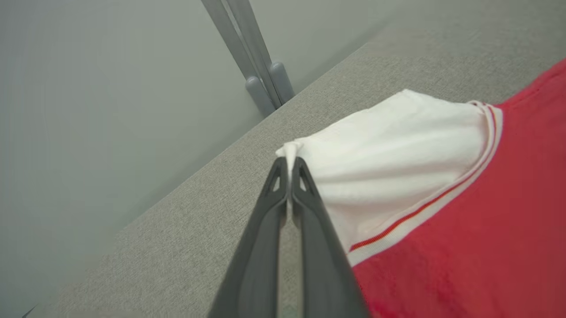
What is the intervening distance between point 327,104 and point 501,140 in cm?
16.0

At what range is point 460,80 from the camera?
21.9 centimetres

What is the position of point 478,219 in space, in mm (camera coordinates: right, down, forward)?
(138, 48, 147)

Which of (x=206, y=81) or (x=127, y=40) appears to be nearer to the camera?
(x=127, y=40)

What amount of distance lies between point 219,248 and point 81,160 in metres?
0.42

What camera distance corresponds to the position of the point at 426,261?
14.4 cm

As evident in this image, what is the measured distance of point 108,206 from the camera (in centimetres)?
52.5

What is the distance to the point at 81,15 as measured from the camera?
29.4 centimetres

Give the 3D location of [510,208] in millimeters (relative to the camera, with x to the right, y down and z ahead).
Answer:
(160, 40, 144)

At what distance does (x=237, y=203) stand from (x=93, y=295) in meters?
0.18

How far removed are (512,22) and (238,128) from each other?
53.8 cm

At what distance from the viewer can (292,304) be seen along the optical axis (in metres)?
0.15

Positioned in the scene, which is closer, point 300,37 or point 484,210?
point 484,210

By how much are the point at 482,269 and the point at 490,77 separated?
18.9cm

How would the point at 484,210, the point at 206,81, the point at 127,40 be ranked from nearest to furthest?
the point at 484,210, the point at 127,40, the point at 206,81

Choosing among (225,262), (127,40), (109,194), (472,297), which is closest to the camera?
(472,297)

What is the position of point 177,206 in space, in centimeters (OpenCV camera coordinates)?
(-11.8, 6.2, 24.2)

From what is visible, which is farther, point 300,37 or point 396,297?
point 300,37

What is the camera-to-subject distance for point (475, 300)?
127 mm

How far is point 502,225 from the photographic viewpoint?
14.1 centimetres

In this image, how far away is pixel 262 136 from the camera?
26.1 cm

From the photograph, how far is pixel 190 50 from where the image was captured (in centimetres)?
40.5

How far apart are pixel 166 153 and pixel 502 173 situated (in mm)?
576
